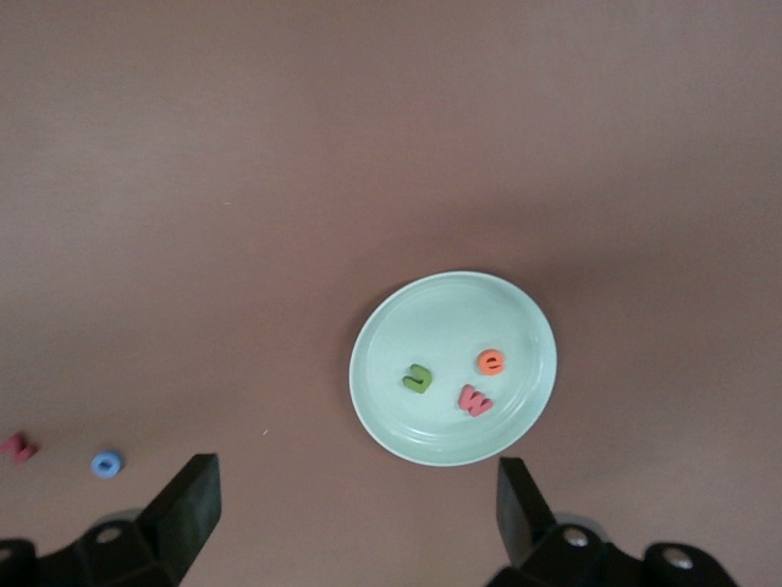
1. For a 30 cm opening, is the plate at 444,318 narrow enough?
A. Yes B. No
A
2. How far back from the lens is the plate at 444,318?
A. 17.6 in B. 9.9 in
A
